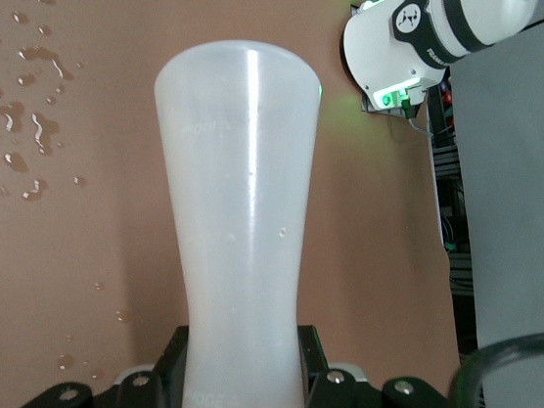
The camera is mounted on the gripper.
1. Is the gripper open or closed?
The gripper is closed around the translucent white container.
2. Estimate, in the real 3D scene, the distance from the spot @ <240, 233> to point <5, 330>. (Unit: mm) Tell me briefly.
Estimated: 298 mm.
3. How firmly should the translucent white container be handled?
Gently, to avoid squashing it.
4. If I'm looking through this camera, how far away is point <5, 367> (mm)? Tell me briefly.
Looks like 314 mm.
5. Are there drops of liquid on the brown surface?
Yes, there are drops of clear liquid on the brown surface.
